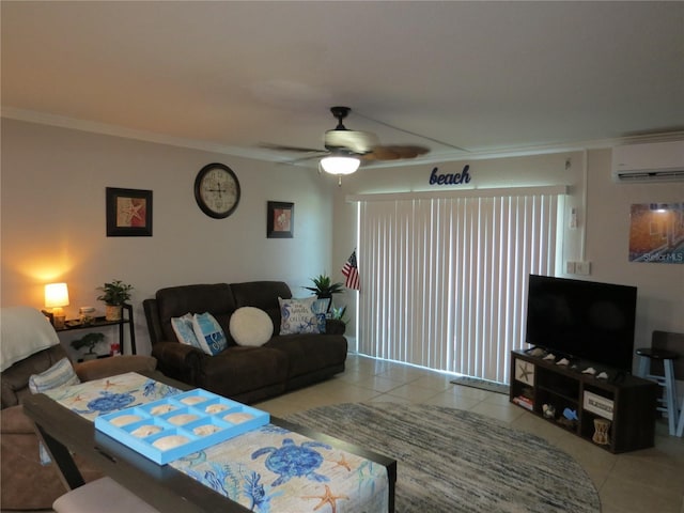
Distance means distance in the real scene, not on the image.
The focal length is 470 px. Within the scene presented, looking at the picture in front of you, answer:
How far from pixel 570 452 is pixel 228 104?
3570 mm

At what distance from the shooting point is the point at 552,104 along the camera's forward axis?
3.23 meters

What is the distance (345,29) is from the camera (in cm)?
210

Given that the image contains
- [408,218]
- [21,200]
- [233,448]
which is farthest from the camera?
[408,218]

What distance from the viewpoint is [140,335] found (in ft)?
15.0

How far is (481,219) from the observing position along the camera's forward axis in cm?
509

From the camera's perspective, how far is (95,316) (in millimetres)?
4176

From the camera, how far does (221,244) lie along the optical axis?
5.25 meters

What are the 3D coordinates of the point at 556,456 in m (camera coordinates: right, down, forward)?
(1.54, 1.44, 3.38)

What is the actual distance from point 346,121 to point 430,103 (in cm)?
81

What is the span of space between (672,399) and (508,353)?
1497mm

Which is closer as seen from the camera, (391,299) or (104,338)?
(104,338)

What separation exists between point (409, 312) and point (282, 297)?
5.10 ft

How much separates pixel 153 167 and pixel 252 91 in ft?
6.56

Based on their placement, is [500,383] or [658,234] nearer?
[658,234]

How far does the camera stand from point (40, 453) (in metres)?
2.42

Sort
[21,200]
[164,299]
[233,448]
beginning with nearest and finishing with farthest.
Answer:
[233,448], [21,200], [164,299]

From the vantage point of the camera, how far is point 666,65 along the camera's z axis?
8.12 ft

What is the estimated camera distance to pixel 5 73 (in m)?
2.80

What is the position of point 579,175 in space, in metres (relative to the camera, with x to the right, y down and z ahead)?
(2.29, -0.78, 4.52)

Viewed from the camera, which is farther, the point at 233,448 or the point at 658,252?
the point at 658,252

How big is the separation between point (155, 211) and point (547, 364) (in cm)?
393

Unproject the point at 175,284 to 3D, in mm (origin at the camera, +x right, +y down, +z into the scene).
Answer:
(-1722, 294, 4863)
